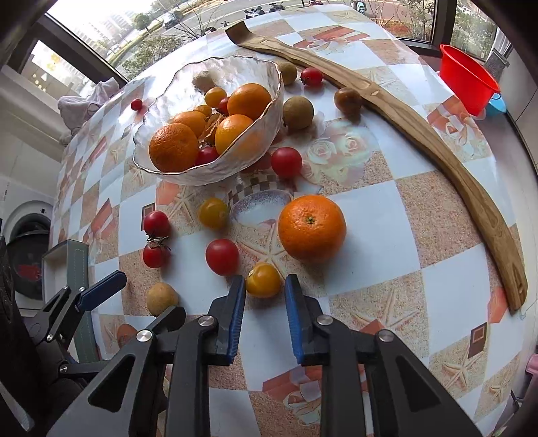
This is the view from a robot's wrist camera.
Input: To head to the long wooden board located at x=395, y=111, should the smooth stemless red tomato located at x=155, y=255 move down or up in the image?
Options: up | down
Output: up
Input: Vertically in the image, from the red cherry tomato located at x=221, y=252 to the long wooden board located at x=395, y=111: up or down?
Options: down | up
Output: up
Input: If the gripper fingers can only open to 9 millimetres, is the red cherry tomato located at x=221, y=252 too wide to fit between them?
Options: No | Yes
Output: Yes
